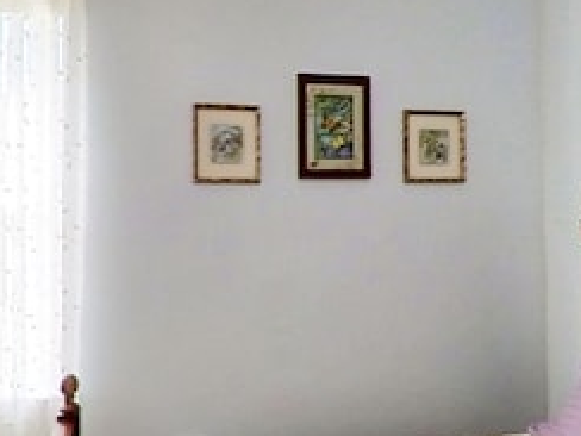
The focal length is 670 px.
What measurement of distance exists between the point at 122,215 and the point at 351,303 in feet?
3.26

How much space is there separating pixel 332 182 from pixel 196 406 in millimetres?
1051

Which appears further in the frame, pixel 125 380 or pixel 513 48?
pixel 513 48

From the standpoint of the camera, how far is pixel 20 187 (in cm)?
233

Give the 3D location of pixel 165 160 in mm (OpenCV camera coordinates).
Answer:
(-487, -214, 2545)

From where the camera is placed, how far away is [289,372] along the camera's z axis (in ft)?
8.73

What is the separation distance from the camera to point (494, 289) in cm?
293

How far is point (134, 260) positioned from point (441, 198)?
1318mm

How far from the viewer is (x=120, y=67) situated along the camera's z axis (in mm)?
2513

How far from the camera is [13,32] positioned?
7.78 feet

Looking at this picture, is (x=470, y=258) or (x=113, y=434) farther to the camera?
(x=470, y=258)

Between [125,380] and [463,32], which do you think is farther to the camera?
[463,32]

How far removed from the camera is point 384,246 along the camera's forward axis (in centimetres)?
280

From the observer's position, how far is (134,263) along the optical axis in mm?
2498

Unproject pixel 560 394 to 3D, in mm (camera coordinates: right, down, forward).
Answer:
(1143, 759, 2877)

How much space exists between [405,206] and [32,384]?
1.65 meters

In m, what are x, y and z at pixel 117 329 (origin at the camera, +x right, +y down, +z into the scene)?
(-0.66, 0.43, 2.47)

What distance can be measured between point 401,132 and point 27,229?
1546 millimetres

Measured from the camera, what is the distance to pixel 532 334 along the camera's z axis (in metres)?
2.96

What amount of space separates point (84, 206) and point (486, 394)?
1.87 m

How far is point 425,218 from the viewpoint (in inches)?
113
